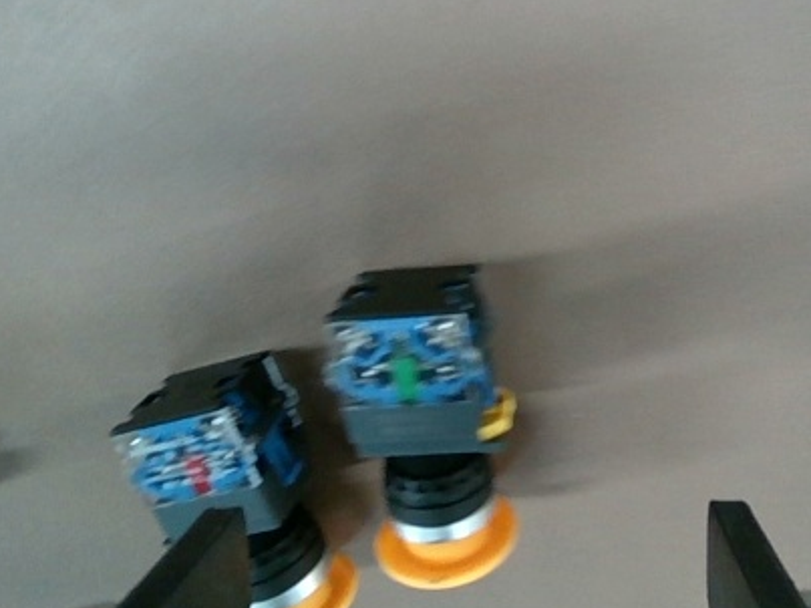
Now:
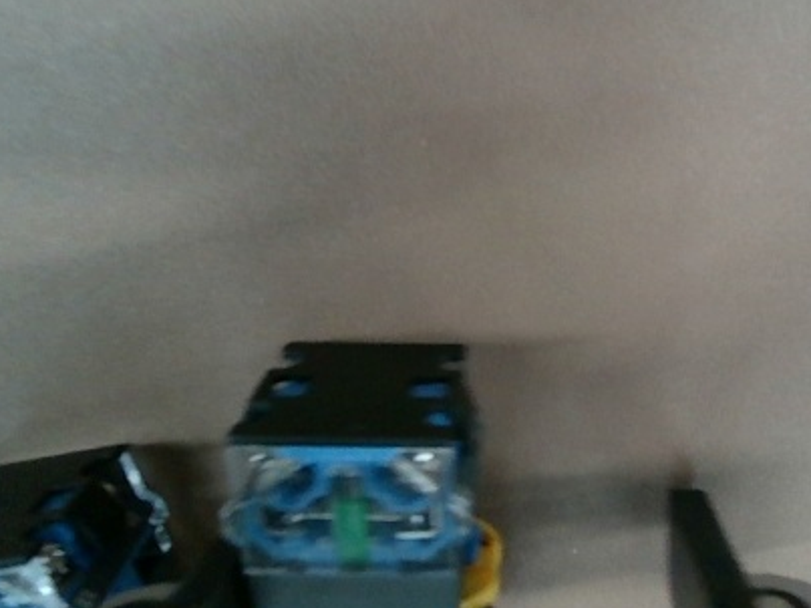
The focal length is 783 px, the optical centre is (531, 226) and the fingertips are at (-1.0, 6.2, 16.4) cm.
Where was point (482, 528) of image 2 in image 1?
[501, 389]
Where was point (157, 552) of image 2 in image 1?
[291, 427]
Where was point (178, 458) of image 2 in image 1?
[301, 359]
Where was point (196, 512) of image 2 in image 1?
[313, 396]
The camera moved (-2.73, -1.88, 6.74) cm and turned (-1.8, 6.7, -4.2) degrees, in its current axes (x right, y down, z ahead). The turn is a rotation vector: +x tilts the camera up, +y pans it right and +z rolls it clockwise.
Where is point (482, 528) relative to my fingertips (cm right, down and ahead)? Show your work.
Same point in image 1: (501, 389)
Lens distortion: small
Without the rotation = (501, 389) rotated by (1.8, -6.7, 4.2) degrees = (398, 359)
Shift in y = 359 - 528 = -169 px
Pixels from centre = 359 - 226 = 133 px
Depth = (focal length * move down - pixels from centre * move ahead) / shift = (783 * (-1.88) - 133 * 6.74) / (-169) = (-1472.04 - 896.42) / (-169) = -2368.46 / (-169) = 14.0 cm
Right of the camera = (x - centre x) * depth / focal length = (482 - 531) * 14.0 / 783 = -0.9 cm
Down from the camera = (y - centre y) * depth / focal length = (528 - 226) * 14.0 / 783 = 5.4 cm
From the fingertips = (right, down, depth) - fingertips = (-0.9, 5.4, 14.0) - (-1.0, 6.2, 16.4) = (0.1, -0.8, -2.4) cm
Between the fingers? yes
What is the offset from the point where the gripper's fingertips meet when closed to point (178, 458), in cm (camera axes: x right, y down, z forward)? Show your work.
Same point in image 1: (301, 359)
Lens distortion: small
Without the rotation = (301, 359) rotated by (1.8, -6.7, 4.2) degrees = (190, 318)
Shift in y = 318 - 458 = -140 px
Pixels from centre = 318 - 226 = 92 px
Depth = (focal length * move down - pixels from centre * move ahead) / shift = (783 * (-1.88) - 92 * 6.74) / (-140) = (-1472.04 - 620.08) / (-140) = -2092.12 / (-140) = 14.9 cm
Right of the camera = (x - centre x) * depth / focal length = (178 - 531) * 14.9 / 783 = -6.7 cm
Down from the camera = (y - centre y) * depth / focal length = (458 - 226) * 14.9 / 783 = 4.4 cm
From the fingertips = (right, down, depth) - fingertips = (-6.7, 4.4, 14.9) - (-1.0, 6.2, 16.4) = (-5.7, -1.8, -1.5) cm
Between the fingers? no
